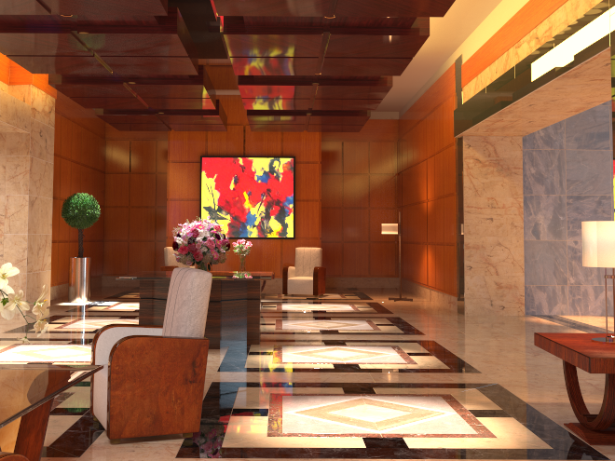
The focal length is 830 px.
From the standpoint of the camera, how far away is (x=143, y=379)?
4.69 m

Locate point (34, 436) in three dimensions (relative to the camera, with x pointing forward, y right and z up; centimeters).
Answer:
(379, -124, -94)

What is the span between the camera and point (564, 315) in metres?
12.8

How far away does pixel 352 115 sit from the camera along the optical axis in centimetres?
1434

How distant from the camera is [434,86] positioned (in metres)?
14.9

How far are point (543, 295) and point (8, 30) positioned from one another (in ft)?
28.2

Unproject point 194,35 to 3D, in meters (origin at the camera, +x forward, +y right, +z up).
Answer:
(12.13, -1.69, 2.90)

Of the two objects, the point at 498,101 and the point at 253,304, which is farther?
the point at 498,101

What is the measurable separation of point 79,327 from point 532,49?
6485 millimetres

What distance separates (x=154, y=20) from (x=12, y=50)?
2049 millimetres

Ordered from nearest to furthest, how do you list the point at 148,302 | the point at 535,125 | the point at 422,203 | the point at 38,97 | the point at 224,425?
the point at 224,425 → the point at 148,302 → the point at 535,125 → the point at 38,97 → the point at 422,203

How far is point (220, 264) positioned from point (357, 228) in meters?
3.84

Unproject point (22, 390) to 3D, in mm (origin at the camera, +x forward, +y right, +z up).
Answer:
(3596, -1235, -694)

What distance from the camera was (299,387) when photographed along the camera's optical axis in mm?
6481

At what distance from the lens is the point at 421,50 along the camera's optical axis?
43.3ft

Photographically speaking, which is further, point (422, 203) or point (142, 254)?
point (142, 254)

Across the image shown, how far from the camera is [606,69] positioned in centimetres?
767

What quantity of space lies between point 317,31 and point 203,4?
8.33 feet

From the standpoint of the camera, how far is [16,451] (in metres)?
3.76

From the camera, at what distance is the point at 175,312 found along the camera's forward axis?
5.02 meters

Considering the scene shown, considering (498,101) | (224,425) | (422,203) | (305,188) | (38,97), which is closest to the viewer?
(224,425)

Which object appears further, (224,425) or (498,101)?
(498,101)

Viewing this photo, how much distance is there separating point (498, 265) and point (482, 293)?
0.50 m
